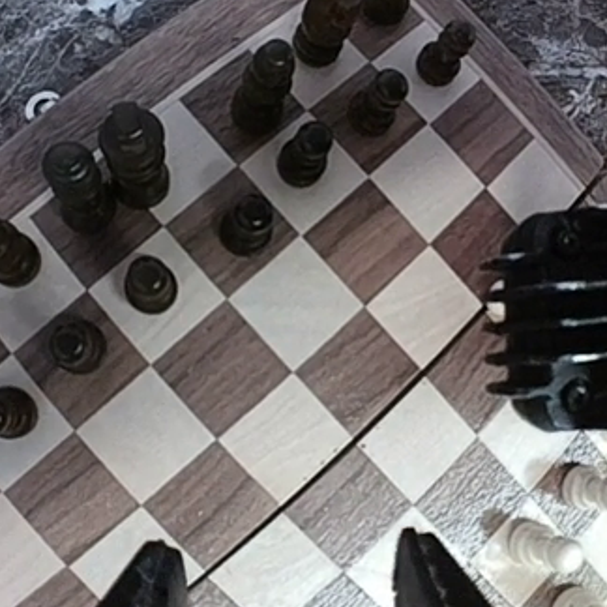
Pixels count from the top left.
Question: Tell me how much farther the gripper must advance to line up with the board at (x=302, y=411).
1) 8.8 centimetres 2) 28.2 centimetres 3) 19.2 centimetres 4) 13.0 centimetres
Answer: 1)

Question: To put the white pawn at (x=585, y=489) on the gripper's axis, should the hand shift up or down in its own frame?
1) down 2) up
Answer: 1)

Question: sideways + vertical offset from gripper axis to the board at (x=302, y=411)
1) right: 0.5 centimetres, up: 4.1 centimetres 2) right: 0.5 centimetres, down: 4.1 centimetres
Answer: 2)

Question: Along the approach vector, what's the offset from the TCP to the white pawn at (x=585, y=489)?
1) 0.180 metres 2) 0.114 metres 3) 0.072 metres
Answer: 3)

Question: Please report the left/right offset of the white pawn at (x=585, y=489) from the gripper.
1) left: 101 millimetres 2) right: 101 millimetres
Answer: 2)

